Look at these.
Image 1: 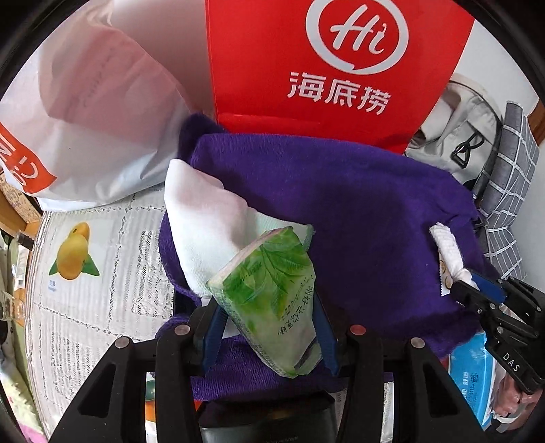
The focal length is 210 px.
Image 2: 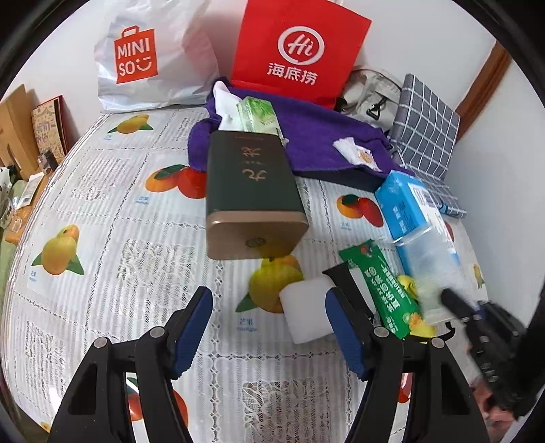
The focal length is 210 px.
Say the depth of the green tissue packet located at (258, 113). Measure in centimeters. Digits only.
24.5
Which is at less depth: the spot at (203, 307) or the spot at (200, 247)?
spot at (203, 307)
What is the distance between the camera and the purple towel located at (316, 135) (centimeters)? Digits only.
34.6
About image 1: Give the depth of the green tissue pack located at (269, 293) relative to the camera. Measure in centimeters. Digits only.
9.8
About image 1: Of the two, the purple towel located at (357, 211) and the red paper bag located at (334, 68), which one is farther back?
purple towel
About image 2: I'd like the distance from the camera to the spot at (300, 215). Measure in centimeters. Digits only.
16.1
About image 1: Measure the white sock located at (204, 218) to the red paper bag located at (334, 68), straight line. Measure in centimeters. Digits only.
15.3
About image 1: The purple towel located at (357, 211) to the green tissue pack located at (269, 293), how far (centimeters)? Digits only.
14.1
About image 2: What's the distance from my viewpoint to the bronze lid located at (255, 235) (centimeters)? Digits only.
16.3
